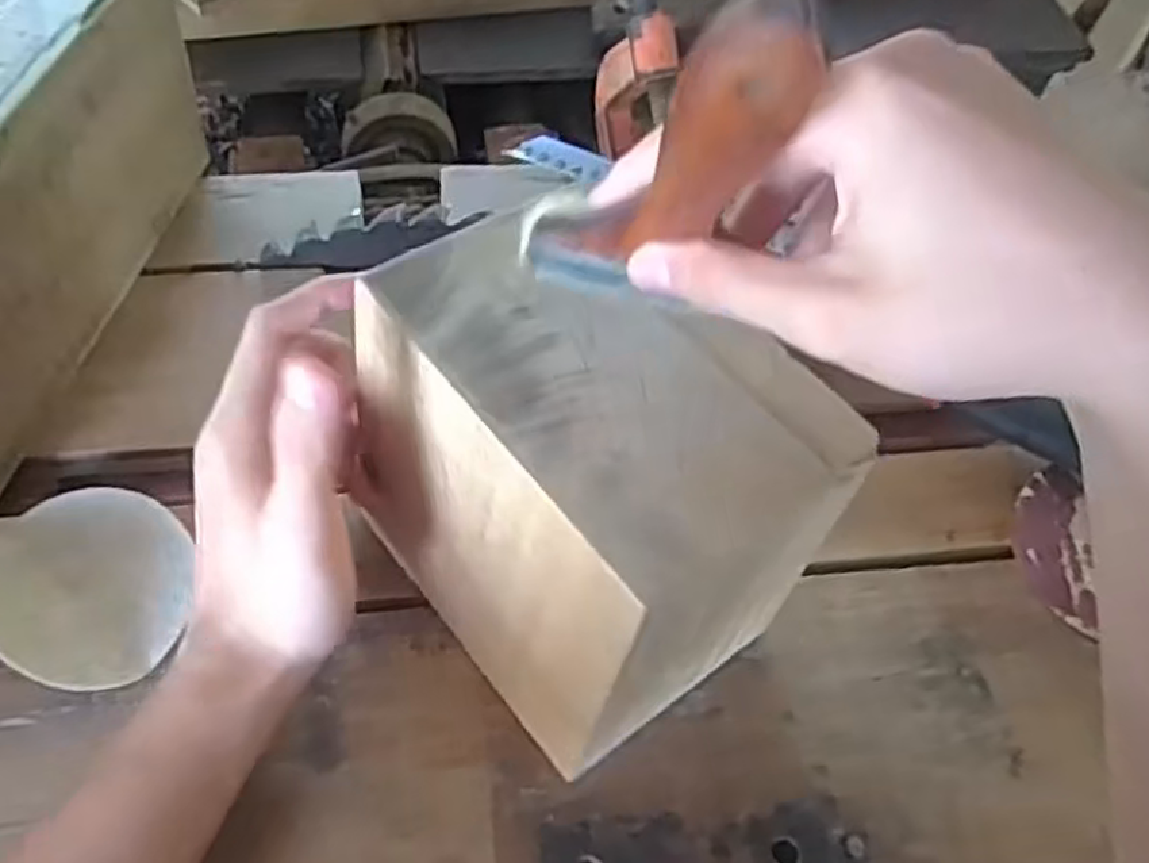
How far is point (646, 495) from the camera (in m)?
0.31
